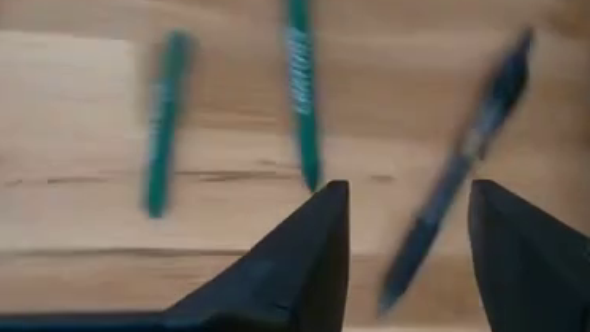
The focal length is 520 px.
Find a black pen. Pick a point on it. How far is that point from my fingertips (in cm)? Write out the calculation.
Where the fingertips would meet: pixel (410, 199), depth ~ 10.9 cm
Black pen: pixel (463, 164), depth ~ 21.9 cm
Forward = object depth - fingertip depth = 21.9 - 10.9 = 11.0 cm
Right of the fingertips ~ 3.4 cm
Down from the fingertips ~ 0.4 cm
Total distance = sqrt(forward**2 + right**2 + down**2) = sqrt(11.0**2 + 3.4**2 + 0.4**2) = 11.5 cm
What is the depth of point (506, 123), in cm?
21.5
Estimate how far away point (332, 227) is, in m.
0.08
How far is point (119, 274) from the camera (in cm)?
21.8
